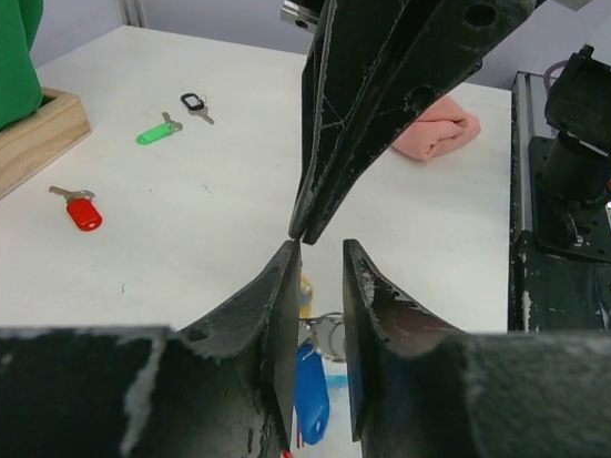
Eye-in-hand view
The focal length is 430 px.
From the camera's view, which side of the gripper, left or right, is the same side the red-tagged key near x=82, y=212 is on?
Left
Splitting the image down the middle and listing items per half, on which half's list, left or right, does the green-tagged key near x=169, y=126 appear?
Left
Swiping the red-tagged key near x=82, y=212 toward the gripper: right or left, from the camera's view?
Right
